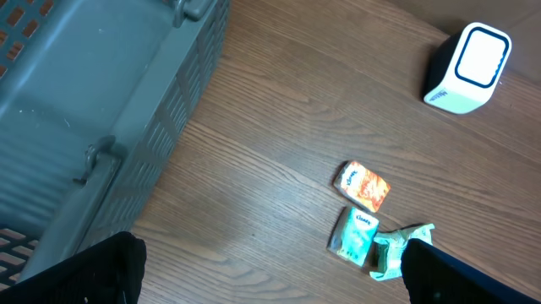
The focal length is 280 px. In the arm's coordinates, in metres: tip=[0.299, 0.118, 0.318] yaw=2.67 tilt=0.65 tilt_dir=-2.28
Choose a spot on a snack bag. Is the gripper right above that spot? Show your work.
Snack bag: pixel (359, 184)
Where the gripper would land: (232, 213)
Gap right in the image ~ 0.191 m
Gap up in the image ~ 0.044 m
Image right, in the arm's axes = (cos(yaw), sin(yaw)) = (cos(2.67), sin(2.67)) = (-0.891, 0.454)
Image up, in the arm's axes = (-sin(yaw), cos(yaw)) = (-0.454, -0.891)
Move = gap right * image right + gap up * image up = 0.191 * (-0.891, 0.454) + 0.044 * (-0.454, -0.891) = (-0.190, 0.048) m
New position = tip + move = (0.299, 0.118) + (-0.190, 0.048) = (0.109, 0.166) m
Distance to move = sqrt((-0.190)**2 + 0.048**2) = 0.196 m
Lined up (within 0.02 m)? 0.196 >= 0.02, so no
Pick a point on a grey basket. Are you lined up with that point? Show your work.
Grey basket: pixel (107, 60)
Where the gripper would land: (232, 213)
Gap right in the image ~ -0.187 m
Gap up in the image ~ 0.215 m
Image right, in the arm's axes = (cos(yaw), sin(yaw)) = (cos(2.67), sin(2.67)) = (-0.891, 0.454)
Image up, in the arm's axes = (-sin(yaw), cos(yaw)) = (-0.454, -0.891)
Move = gap right * image right + gap up * image up = -0.187 * (-0.891, 0.454) + 0.215 * (-0.454, -0.891) = (0.069, -0.276) m
New position = tip + move = (0.299, 0.118) + (0.069, -0.276) = (0.368, -0.158) m
Distance to move = sqrt(0.069**2 + (-0.276)**2) = 0.284 m
Lined up (within 0.02 m)? 0.284 >= 0.02, so no
